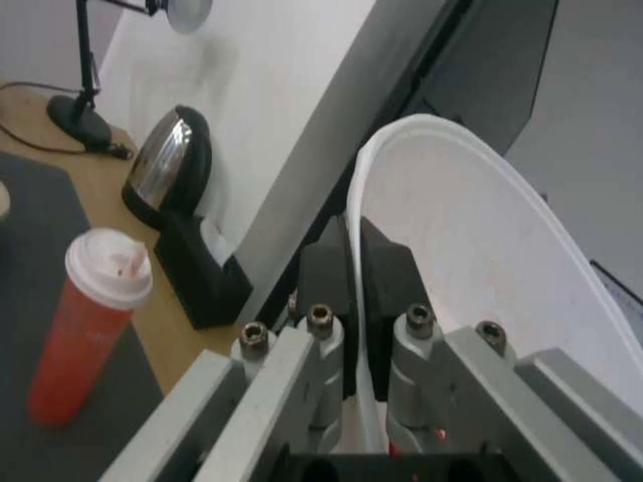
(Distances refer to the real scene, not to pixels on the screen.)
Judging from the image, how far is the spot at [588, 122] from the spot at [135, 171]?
Roughly 252.3 centimetres.
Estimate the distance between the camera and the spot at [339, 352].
About 8.8 centimetres.
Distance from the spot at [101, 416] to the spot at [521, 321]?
The distance is about 52.8 centimetres.
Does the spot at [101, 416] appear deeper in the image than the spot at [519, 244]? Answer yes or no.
yes
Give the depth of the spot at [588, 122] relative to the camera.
That's 204.7 centimetres.
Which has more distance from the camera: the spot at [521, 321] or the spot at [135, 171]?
Farther: the spot at [135, 171]
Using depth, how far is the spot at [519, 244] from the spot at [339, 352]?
About 18.0 centimetres apart.
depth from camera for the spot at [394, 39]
76.7 centimetres.
